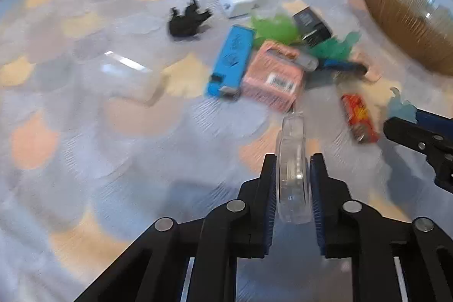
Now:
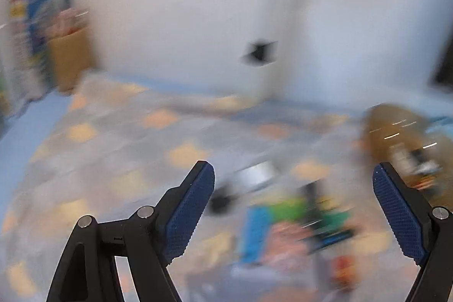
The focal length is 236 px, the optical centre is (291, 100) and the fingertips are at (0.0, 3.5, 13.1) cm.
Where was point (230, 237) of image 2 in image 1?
[199, 63]
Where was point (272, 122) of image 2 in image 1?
out of view
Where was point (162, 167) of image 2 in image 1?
[124, 3]
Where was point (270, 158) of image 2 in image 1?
out of view
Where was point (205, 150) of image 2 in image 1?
out of view
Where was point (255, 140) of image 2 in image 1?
out of view
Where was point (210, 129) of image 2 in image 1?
out of view
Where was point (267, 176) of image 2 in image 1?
out of view
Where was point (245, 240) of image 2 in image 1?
[218, 63]
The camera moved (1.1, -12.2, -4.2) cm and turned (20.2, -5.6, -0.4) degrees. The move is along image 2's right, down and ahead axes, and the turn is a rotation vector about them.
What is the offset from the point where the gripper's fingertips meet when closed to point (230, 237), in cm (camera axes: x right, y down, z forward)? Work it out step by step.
Match in image 1: (199, 63)
Lens distortion: too large to triangulate
Depth: about 23.1 cm
Right of the camera: about -6.9 cm
Down from the camera: about 15.6 cm
Offset = (right, down, depth) - fingertips = (-6.9, 15.6, 23.1) - (0.0, 3.5, 13.1) = (-6.9, 12.1, 10.0) cm
Between the fingers? no
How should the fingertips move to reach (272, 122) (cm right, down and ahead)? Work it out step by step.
Match in image 1: out of view, so can't triangulate
Depth: about 39.6 cm
Right of the camera = (x - centre x) * depth / focal length = (272 - 291) * 39.6 / 236 = -3.2 cm
Down from the camera = (y - centre y) * depth / focal length = (122 - 100) * 39.6 / 236 = 3.7 cm
Offset = (right, down, depth) - fingertips = (-3.2, 3.7, 39.6) - (0.0, 3.5, 13.1) = (-3.2, 0.2, 26.5) cm
Between the fingers? no
